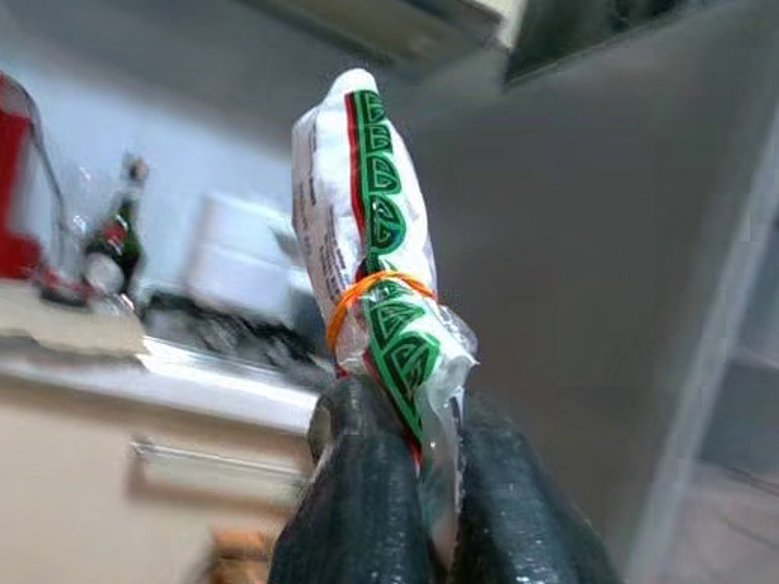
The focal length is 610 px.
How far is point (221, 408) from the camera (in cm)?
65.8
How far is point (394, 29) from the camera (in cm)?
102.0
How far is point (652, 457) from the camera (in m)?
0.296
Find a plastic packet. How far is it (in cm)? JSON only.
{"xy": [358, 202], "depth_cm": 12.3}
